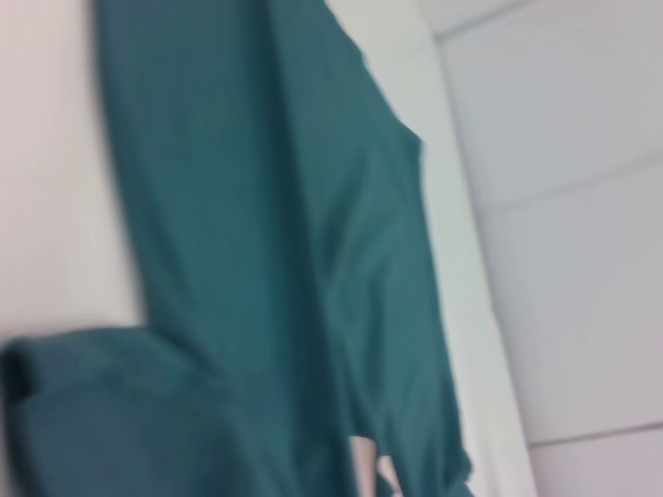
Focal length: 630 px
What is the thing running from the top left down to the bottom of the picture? It looks like a piece of dark teal cloth or a garment with folds in it.
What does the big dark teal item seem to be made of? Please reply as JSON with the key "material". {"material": "fabric"}
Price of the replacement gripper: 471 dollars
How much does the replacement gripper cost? The replacement gripper costs 471 dollars.
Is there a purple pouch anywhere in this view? No, there is no purple pouch in view.
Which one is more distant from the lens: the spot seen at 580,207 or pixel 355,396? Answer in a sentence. In this photo, of the spot seen at 580,207 and pixel 355,396, the more distant one is the spot seen at 580,207.
